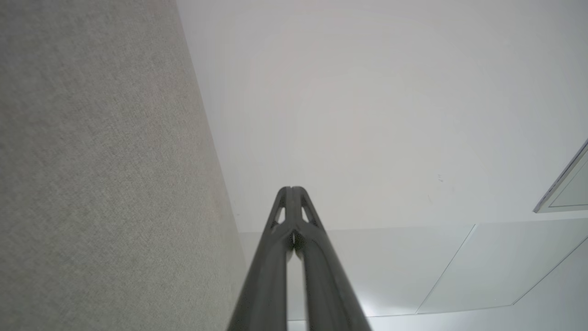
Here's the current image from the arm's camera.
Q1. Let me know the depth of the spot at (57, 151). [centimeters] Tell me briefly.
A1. 13.2 cm, roughly.

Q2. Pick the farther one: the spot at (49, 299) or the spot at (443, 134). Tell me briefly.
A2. It would be the spot at (443, 134).

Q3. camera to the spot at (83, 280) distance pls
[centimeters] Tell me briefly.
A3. The spot at (83, 280) sits about 14.5 cm away.

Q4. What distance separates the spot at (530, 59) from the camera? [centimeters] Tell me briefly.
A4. Roughly 40.4 cm.

